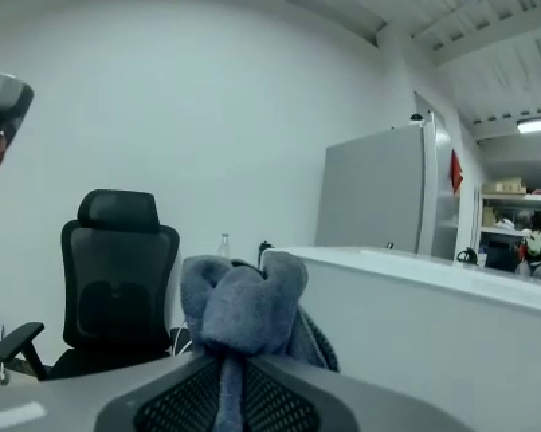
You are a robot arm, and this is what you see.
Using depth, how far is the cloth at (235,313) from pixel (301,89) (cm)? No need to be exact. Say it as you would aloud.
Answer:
one hundred thirty-six centimetres
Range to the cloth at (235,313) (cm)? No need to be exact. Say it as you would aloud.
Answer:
nine centimetres
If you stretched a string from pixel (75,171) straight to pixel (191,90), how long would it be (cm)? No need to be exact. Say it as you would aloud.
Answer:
sixty-nine centimetres
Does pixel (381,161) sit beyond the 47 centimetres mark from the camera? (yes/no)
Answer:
yes
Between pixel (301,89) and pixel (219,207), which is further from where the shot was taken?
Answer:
pixel (301,89)
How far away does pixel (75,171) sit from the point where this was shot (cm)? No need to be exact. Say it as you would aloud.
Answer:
seventy centimetres
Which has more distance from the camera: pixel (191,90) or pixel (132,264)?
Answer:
pixel (191,90)
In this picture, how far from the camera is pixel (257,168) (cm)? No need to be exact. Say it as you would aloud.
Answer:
one hundred five centimetres
